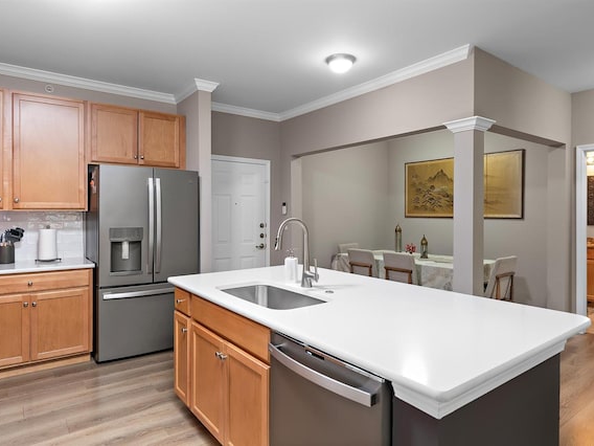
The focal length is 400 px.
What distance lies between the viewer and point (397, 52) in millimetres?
3141

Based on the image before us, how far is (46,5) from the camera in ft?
7.94

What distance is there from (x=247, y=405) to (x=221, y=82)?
303cm

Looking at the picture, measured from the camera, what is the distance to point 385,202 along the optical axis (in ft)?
21.6

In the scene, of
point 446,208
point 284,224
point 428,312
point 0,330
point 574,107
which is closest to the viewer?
point 428,312

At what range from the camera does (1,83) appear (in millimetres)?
3398

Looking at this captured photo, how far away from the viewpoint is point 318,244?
18.3 feet

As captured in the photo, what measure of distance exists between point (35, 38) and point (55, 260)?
1823 millimetres

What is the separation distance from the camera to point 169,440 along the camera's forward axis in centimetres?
222

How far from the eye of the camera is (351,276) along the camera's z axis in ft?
8.37

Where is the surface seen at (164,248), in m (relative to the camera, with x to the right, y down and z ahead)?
(-1.21, 0.23, 3.59)

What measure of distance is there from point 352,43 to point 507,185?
3.23 meters

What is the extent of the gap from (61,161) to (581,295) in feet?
17.6

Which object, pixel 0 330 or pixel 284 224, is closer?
pixel 284 224

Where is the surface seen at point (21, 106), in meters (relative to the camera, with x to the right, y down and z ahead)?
(-2.31, -0.98, 3.29)

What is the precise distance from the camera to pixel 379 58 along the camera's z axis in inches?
128

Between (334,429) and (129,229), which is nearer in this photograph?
(334,429)

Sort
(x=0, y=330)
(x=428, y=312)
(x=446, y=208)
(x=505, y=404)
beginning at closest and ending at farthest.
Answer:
(x=505, y=404), (x=428, y=312), (x=0, y=330), (x=446, y=208)

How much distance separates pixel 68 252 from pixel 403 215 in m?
4.73

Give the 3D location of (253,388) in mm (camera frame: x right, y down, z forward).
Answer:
(-187, 712, 1698)

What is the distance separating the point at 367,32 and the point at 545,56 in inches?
62.2

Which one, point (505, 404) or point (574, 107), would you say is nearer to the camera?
point (505, 404)

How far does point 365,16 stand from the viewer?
2580 millimetres
